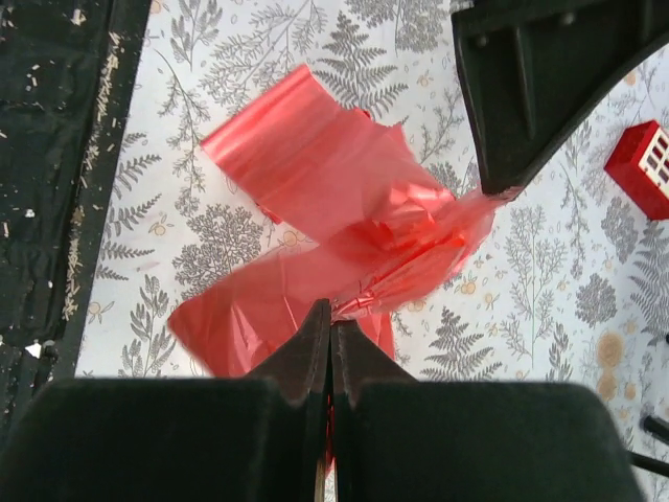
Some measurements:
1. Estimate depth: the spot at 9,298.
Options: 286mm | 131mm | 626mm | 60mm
286mm
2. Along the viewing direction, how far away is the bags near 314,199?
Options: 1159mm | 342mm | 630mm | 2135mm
342mm
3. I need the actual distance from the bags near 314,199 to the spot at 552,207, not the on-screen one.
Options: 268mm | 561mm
268mm
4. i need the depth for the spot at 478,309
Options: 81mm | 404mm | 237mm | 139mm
404mm
